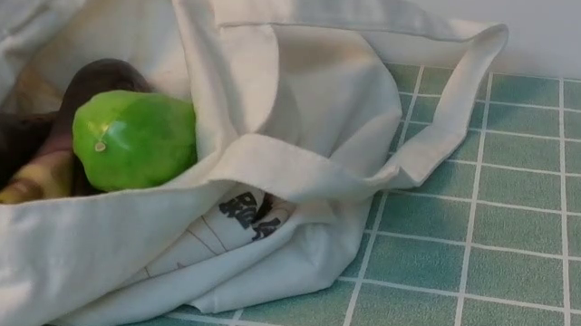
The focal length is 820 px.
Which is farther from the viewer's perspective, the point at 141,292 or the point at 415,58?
the point at 415,58

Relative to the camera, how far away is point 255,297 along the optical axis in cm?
32.2

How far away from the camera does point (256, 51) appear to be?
0.38m

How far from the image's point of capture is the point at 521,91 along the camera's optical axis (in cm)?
48.1

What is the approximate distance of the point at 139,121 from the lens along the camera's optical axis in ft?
1.12

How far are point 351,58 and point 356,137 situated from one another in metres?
0.05

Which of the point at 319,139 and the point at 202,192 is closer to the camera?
the point at 202,192

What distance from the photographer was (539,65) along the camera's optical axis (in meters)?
0.52

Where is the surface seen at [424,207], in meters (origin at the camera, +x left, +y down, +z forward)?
(-0.063, 0.021, 0.383)

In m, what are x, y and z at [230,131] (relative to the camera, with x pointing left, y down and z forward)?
(0.025, -0.013, 0.346)

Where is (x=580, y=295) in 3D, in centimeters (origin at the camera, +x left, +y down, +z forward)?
(-12.1, 5.6, 33.5)

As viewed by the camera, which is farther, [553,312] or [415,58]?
[415,58]

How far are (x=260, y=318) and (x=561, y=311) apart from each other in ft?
0.40

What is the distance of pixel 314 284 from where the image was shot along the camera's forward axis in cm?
32.9

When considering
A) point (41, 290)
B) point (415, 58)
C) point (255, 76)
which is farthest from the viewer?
point (415, 58)

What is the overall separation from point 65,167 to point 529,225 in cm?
20.5

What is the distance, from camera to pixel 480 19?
1.699 feet

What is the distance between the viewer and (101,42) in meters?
0.44

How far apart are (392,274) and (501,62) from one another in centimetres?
23.5

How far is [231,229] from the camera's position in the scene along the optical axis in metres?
0.32

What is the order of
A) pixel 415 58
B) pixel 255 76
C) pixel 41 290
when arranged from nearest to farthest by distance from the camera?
pixel 41 290 → pixel 255 76 → pixel 415 58

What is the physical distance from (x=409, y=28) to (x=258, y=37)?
9.6 cm

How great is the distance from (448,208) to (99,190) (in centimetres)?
15.8
